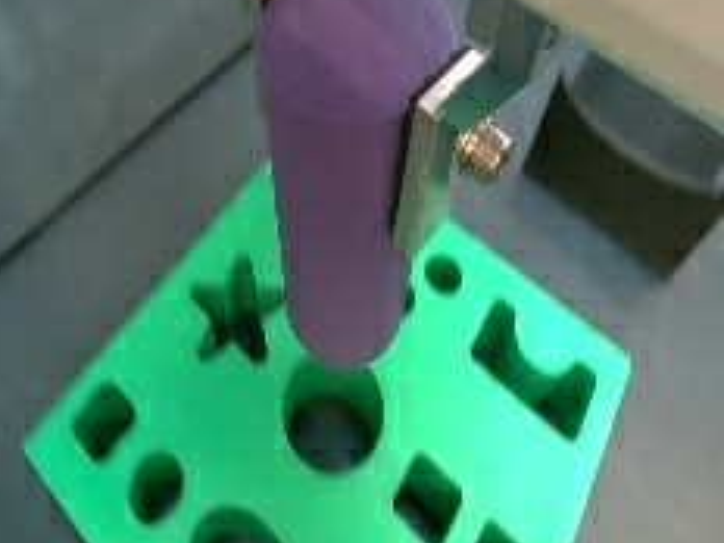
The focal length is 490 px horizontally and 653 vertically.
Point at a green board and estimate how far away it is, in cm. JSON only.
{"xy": [488, 416], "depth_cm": 24.8}
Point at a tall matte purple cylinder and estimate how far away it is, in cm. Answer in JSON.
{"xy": [344, 48], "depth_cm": 11.8}
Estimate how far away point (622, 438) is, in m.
0.293
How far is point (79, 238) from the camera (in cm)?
35.0
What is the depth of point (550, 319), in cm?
27.2
